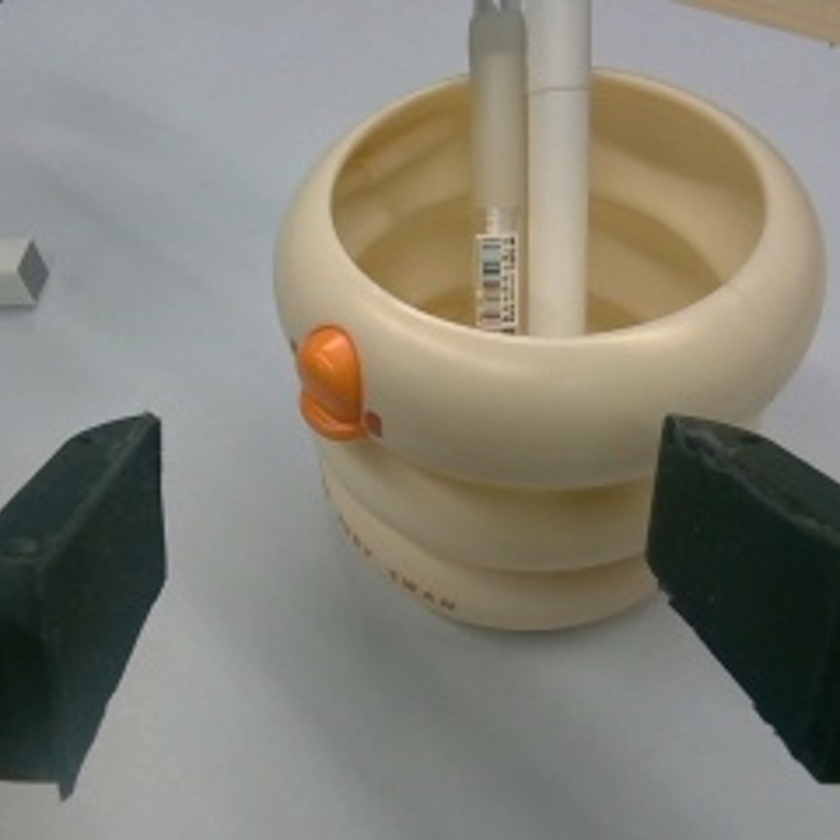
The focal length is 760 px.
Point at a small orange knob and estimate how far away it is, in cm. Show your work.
Position in the image: (334, 379)
Endpoints: (325, 327), (335, 438)
Size in the image = sqrt((335 - 325)**2 + (438 - 327)**2) = 111 px
True size ~ 2.0 cm
Distance from the camera = focal length * true size / size in the image = 760 * 2.0 / 111 = 13.7 cm
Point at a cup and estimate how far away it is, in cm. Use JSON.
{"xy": [575, 404], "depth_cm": 11.6}
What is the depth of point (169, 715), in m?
0.188
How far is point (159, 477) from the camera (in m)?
0.098
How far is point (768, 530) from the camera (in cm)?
7.5
